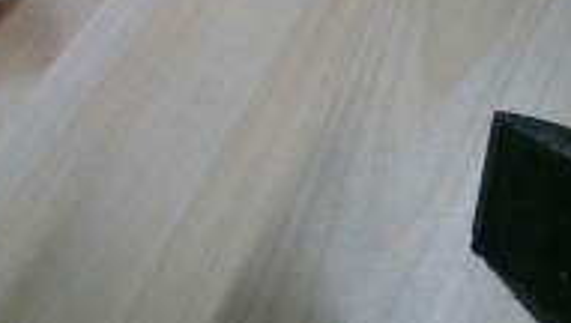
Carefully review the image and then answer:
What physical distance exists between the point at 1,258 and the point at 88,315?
0.065ft

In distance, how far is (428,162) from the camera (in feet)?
0.503

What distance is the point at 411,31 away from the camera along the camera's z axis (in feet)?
0.546

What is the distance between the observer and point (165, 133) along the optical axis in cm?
13.8

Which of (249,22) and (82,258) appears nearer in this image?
(82,258)

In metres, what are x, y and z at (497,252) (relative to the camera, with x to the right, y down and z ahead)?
(0.029, 0.012, 0.099)

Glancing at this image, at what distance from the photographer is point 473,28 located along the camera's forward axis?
0.172m

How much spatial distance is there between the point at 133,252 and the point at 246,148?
1.32 inches

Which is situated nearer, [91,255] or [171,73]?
[91,255]

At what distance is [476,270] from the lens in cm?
14.6

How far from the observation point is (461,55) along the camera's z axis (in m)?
0.168

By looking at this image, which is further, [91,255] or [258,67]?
[258,67]

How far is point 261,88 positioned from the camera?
0.148 metres

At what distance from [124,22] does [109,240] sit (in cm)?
5.2

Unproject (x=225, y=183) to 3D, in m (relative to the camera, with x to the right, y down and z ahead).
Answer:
(-0.013, 0.005, 0.137)

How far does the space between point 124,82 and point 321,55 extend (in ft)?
0.156

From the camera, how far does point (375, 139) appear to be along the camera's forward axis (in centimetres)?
15.2

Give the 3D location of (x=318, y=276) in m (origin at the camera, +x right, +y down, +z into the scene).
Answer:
(0.006, 0.023, 0.136)

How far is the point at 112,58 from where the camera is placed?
0.140 m

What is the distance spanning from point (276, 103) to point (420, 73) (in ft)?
0.123
